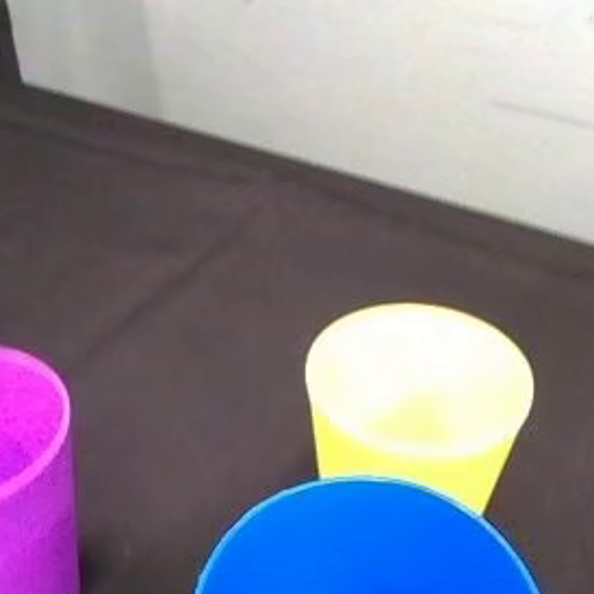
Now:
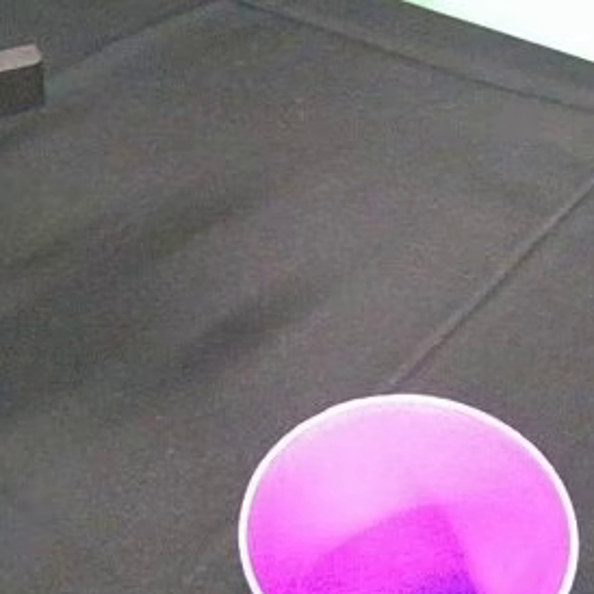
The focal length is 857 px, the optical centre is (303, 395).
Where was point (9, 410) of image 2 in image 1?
out of view
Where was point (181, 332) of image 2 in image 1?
out of view
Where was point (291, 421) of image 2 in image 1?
out of view
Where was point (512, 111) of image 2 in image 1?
[171, 184]
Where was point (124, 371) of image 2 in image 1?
out of view
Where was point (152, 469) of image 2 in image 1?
out of view
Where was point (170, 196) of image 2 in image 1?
out of view
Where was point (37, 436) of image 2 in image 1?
out of view
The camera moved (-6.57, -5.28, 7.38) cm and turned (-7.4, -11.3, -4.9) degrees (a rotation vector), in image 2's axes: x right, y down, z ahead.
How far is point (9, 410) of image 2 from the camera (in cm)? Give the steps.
In image 1: out of view, so can't triangulate
Depth ≈ 29.8 cm
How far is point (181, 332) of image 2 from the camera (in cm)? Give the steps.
In image 1: out of view, so can't triangulate
Depth ≈ 32.0 cm
